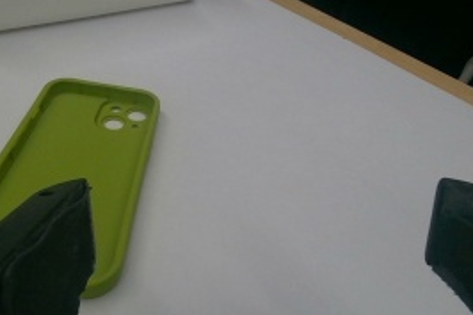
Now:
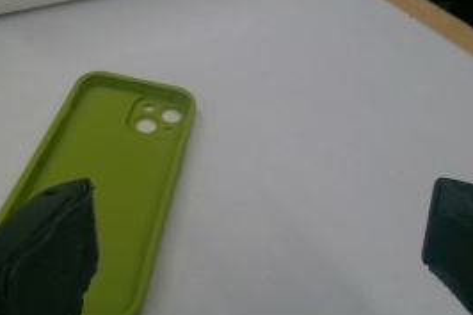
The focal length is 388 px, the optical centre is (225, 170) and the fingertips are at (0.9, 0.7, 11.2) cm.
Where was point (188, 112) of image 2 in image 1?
[152, 112]
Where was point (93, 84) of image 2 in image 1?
[59, 90]
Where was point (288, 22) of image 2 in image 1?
[240, 43]
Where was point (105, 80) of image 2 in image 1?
[72, 86]
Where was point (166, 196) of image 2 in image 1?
[137, 179]
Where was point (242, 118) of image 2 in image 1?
[204, 118]
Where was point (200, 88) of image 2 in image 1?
[162, 93]
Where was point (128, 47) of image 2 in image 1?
[91, 62]
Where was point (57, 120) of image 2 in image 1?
[26, 120]
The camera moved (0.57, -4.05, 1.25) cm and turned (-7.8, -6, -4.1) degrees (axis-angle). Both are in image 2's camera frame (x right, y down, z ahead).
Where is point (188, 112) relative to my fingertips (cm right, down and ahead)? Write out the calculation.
Same point in image 1: (152, 112)
Lens distortion: small
Corrected for the turn = (152, 112) rotated by (7.8, 6, 4.1) degrees = (198, 54)
Parallax in y = 54 - 112 = -58 px
Pixels from centre = 54 - 170 = -116 px
Depth = (focal length * move down - pixels from centre * move ahead) / parallax = (388 * (-4.05) - (-116) * 1.25) / (-58) = (-1571.4 - (-145)) / (-58) = -1426.4 / (-58) = 24.6 cm
Right of the camera = (x - centre x) * depth / focal length = (188 - 225) * 24.6 / 388 = -2.3 cm
Down from the camera = (y - centre y) * depth / focal length = (112 - 170) * 24.6 / 388 = -3.7 cm
Offset = (right, down, depth) - fingertips = (-2.3, -3.7, 24.6) - (0.9, 0.7, 11.2) = (-3.2, -4.4, 13.4) cm
Would closing now pinch that exact spot? no
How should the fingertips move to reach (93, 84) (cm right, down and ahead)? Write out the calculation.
Same point in image 1: (59, 90)
Lens distortion: small
Corrected for the turn = (59, 90) rotated by (7.8, 6, 4.1) degrees = (108, 27)
Parallax in y = 27 - 84 = -57 px
Pixels from centre = 27 - 170 = -143 px
Depth = (focal length * move down - pixels from centre * move ahead) / parallax = (388 * (-4.05) - (-143) * 1.25) / (-57) = (-1571.4 - (-178.75)) / (-57) = -1392.65 / (-57) = 24.4 cm
Right of the camera = (x - centre x) * depth / focal length = (93 - 225) * 24.4 / 388 = -8.3 cm
Down from the camera = (y - centre y) * depth / focal length = (84 - 170) * 24.4 / 388 = -5.4 cm
Offset = (right, down, depth) - fingertips = (-8.3, -5.4, 24.4) - (0.9, 0.7, 11.2) = (-9.2, -6.1, 13.2) cm
Would closing now pinch that exact spot? no
